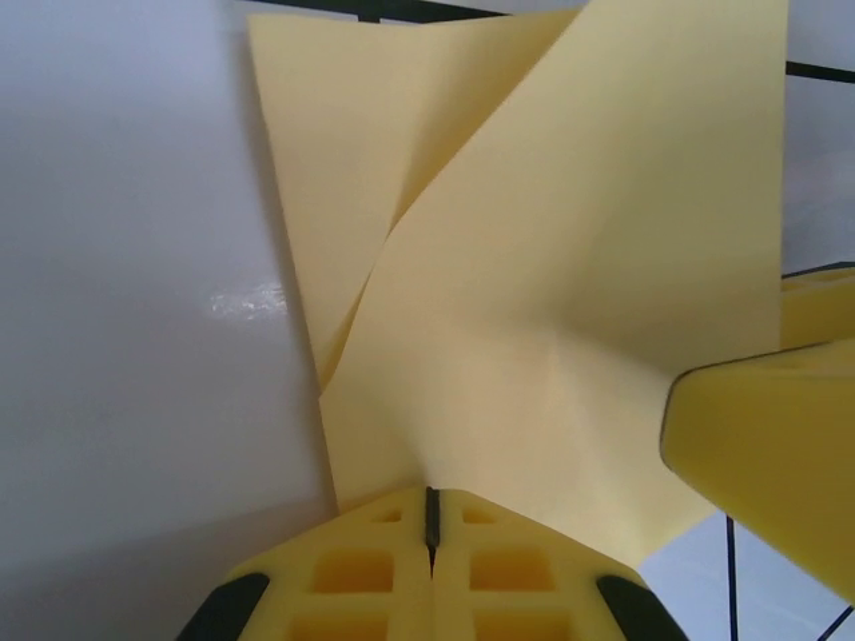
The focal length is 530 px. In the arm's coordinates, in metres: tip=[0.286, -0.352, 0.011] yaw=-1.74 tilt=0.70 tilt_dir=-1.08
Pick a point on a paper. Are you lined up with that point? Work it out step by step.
Paper: at (561, 267)
Going straight down, the gripper lands at: (424, 511)
Gap right in the picture: about 0.033 m
Gap up in the picture: about 0.045 m
Picture right, in the arm's axes = (cos(yaw), sin(yaw)) = (cos(-1.74), sin(-1.74)) = (-0.168, -0.986)
Picture up, in the arm's axes = (-sin(yaw), cos(yaw)) = (0.986, -0.168)
Move = gap right * picture right + gap up * picture up = 0.033 * (-0.168, -0.986) + 0.045 * (0.986, -0.168) = (0.039, -0.040) m
New position = tip + move = (0.286, -0.352) + (0.039, -0.040) = (0.325, -0.392) m
Distance to move = sqrt(0.039^2 + (-0.040)^2) = 0.056 m
Lined up (within 0.02 m)? 0.056 >= 0.02, so no
